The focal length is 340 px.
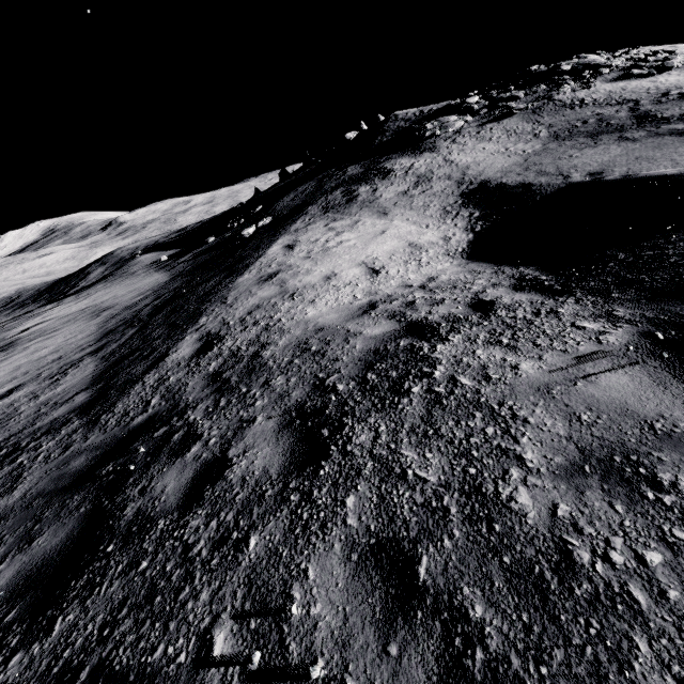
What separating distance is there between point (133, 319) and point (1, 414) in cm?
474

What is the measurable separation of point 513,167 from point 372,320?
506 inches

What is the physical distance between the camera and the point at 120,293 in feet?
58.8

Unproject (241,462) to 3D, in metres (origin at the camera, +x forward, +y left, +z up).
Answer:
(3.21, 0.95, -1.13)

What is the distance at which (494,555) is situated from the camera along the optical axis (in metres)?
1.80

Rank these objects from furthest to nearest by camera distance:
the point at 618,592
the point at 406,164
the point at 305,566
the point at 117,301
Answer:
1. the point at 406,164
2. the point at 117,301
3. the point at 305,566
4. the point at 618,592

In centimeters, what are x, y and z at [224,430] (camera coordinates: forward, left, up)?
(382, 131, -98)

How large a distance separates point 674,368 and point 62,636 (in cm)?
471

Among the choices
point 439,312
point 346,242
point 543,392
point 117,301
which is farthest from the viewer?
point 117,301

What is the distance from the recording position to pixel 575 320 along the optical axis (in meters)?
3.80

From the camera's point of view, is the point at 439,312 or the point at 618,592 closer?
the point at 618,592

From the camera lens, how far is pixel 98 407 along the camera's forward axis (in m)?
5.78

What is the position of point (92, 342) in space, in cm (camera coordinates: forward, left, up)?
(1047, 764, -2)

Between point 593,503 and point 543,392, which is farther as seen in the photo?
point 543,392

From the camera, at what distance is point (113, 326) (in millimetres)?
11398

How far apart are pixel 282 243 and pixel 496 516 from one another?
37.8 feet

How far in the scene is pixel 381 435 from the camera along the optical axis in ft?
9.46

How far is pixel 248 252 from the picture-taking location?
13227 mm

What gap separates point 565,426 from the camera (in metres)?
2.34

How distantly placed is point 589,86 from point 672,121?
1009 cm

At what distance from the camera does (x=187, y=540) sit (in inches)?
102

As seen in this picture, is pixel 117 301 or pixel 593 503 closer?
pixel 593 503

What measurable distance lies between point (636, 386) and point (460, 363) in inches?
52.7
